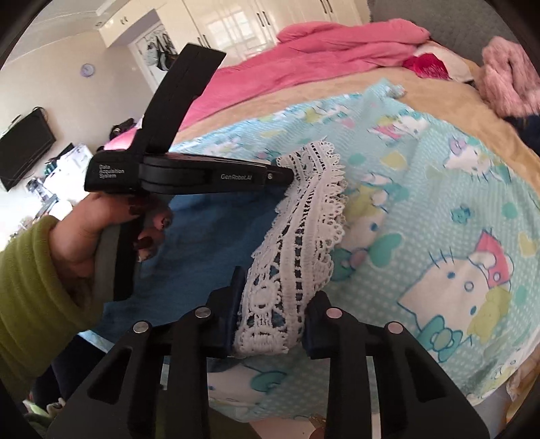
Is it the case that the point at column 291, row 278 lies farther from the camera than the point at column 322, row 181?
nope
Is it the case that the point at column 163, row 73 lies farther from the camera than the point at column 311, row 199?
yep
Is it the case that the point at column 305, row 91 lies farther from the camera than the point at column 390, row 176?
yep
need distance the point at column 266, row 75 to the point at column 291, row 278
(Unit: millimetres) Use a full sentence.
The segment joining the point at column 266, row 75 and the point at column 291, row 278 has a length of 836 millimeters.
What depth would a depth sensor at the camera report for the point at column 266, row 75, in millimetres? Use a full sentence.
From the lens, the point at column 266, row 75 is about 666 millimeters away.
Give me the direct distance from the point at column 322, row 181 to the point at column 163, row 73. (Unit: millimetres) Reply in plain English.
Straight-line distance, the point at column 322, row 181 to the point at column 163, row 73: 3813 millimeters.
